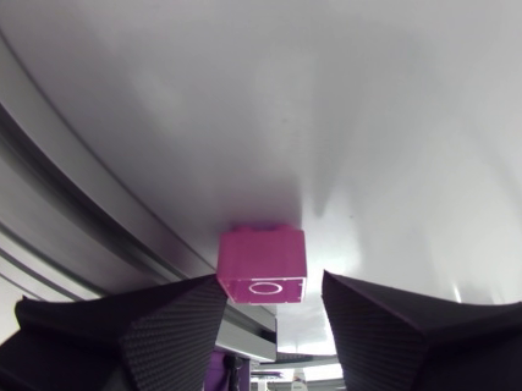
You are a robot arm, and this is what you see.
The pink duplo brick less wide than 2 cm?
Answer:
no
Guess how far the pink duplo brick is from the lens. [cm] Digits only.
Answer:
10.6
